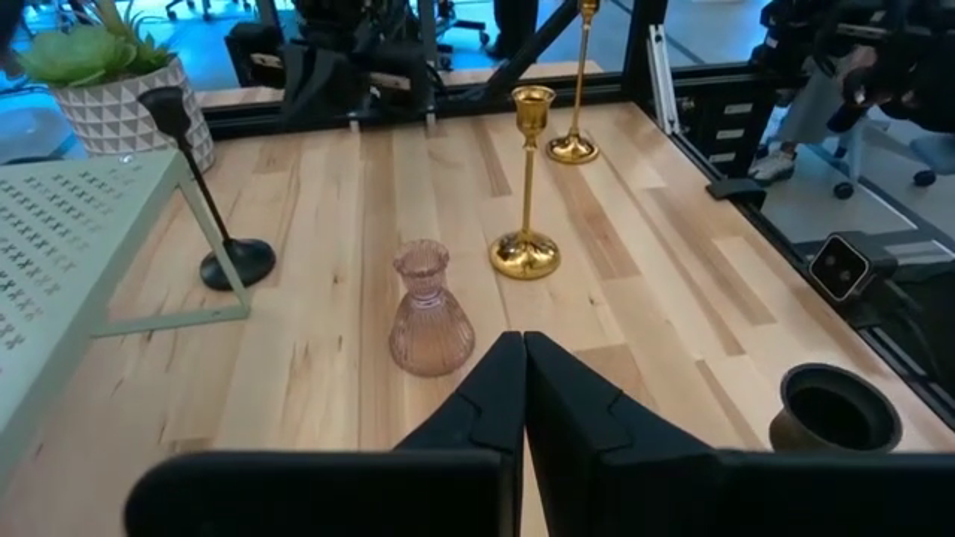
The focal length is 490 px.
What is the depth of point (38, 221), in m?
0.271
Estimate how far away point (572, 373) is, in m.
0.083
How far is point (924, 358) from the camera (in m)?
0.358
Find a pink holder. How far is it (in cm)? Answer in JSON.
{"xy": [430, 311], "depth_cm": 35.8}
